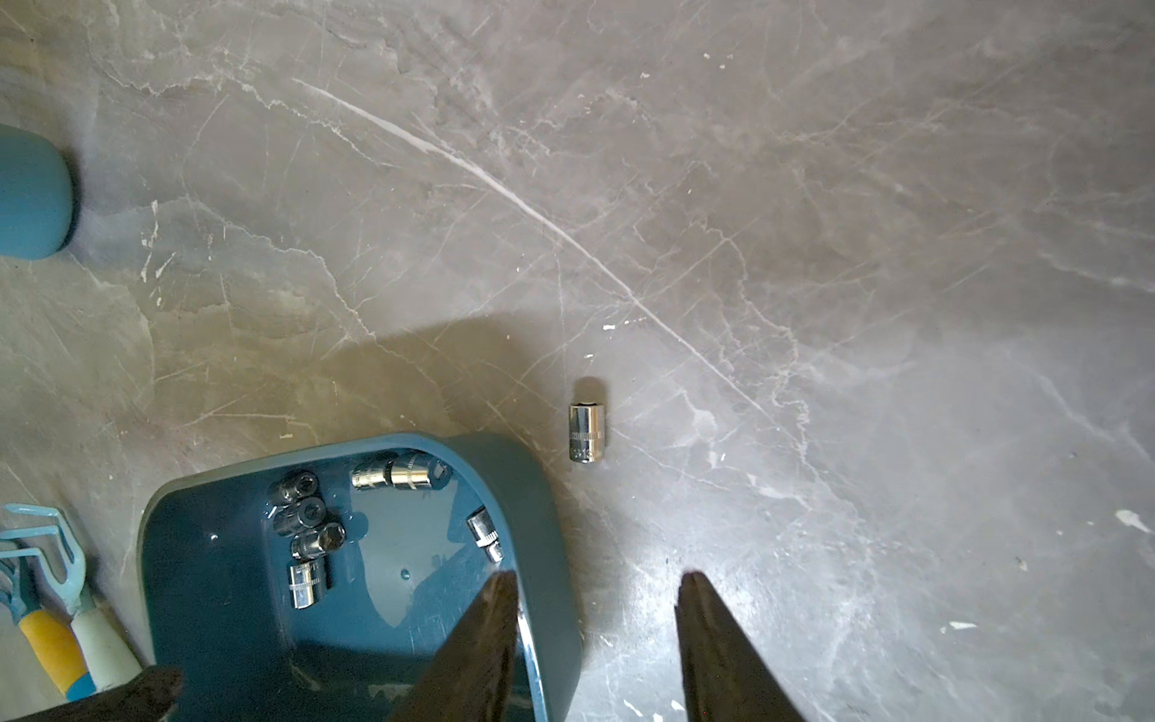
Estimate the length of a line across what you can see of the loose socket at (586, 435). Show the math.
True size ≈ 2.9 cm
Opposite edges: (586, 403), (586, 462)
Apparent size = 462 − 403 = 59 px
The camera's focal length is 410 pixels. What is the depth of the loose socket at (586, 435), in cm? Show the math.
Distance from the camera = focal length × true size / apparent size = 410 × 2.9 / 59 = 20.2 cm
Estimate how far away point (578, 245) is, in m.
0.213
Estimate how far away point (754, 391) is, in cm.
18.7
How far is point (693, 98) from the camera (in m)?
0.194
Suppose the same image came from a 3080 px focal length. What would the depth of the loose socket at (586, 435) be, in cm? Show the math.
Distance from the camera = focal length × true size / apparent size = 3080 × 2.9 / 59 = 151.4 cm
